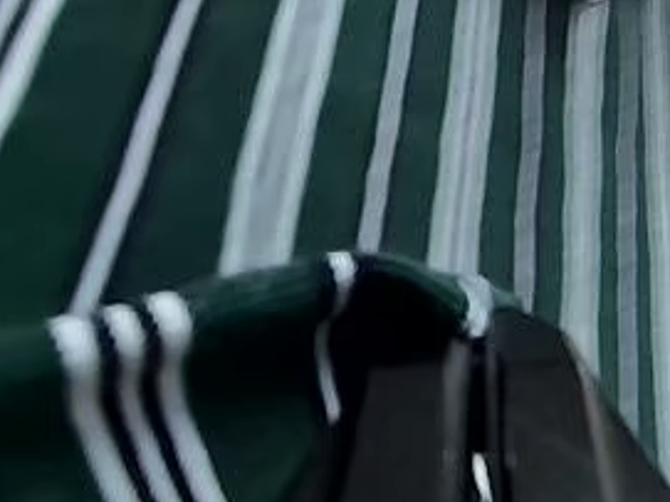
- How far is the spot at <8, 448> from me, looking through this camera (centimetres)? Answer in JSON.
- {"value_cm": 7.9}
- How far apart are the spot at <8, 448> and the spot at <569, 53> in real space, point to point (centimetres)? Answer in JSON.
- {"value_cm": 19.6}
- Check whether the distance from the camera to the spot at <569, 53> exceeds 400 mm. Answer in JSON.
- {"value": false}
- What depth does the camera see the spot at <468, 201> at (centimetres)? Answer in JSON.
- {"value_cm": 15.5}
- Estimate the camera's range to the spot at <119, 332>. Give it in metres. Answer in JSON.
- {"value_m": 0.084}
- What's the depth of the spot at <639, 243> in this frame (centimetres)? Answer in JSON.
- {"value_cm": 21.6}
